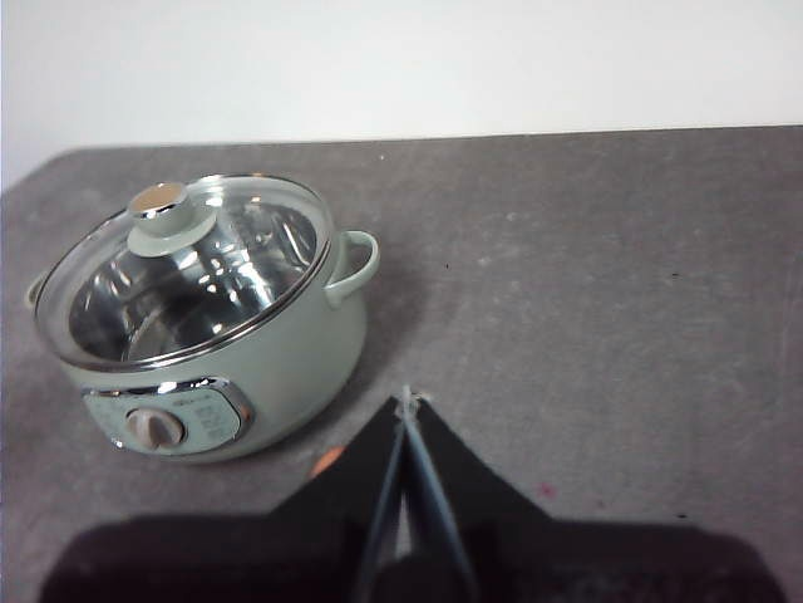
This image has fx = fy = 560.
(1) Tell me whether the pot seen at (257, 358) sits left of the fingers.
Solution: Yes.
(2) If the end effector travels 58 centimeters straight along where it's pointed, does it stop short of the pot?
Solution: No.
